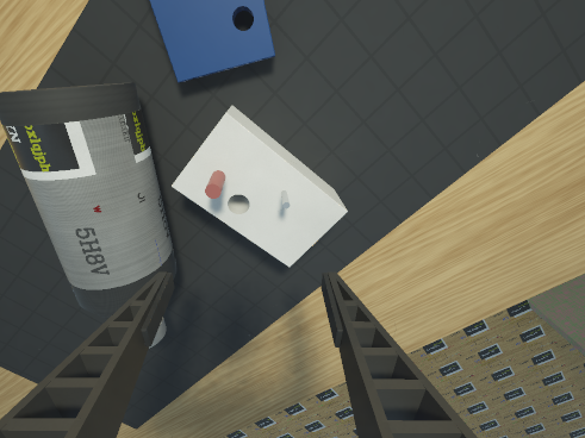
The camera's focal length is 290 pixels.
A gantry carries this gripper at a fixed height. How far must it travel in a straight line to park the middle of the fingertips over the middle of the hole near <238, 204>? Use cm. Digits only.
1.6
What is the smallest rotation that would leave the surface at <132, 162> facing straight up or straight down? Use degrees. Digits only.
66
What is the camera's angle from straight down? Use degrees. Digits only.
29
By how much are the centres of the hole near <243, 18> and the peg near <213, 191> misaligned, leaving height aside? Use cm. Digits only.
8.9
